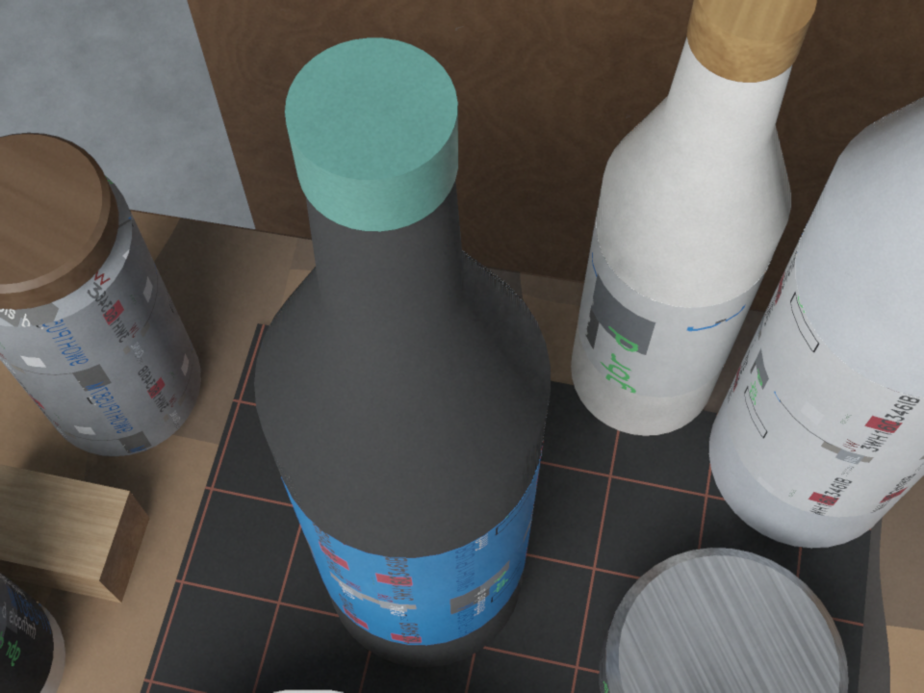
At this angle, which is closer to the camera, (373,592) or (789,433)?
(373,592)

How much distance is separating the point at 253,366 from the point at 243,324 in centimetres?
2.1

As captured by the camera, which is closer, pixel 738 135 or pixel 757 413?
pixel 738 135

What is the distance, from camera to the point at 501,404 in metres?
0.299

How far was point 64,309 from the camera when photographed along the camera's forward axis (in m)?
0.401

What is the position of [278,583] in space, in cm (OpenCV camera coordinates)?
(-7.1, 9.2, 49.0)

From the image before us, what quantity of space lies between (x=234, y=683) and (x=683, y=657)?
0.167 meters

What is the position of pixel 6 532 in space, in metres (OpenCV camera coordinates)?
(-0.168, 0.069, 0.466)

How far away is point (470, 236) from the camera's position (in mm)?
1170

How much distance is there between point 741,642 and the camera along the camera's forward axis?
44.4cm

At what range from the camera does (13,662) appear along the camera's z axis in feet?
1.405

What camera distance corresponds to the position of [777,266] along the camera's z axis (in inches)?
44.01

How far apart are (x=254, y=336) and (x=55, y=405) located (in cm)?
9.8

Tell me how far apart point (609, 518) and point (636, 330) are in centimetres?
9.8

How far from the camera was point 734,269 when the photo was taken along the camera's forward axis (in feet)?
1.282

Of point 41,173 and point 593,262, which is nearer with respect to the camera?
point 41,173

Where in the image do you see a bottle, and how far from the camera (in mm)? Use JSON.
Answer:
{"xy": [688, 220], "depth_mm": 377}

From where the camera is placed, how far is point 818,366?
14.84 inches
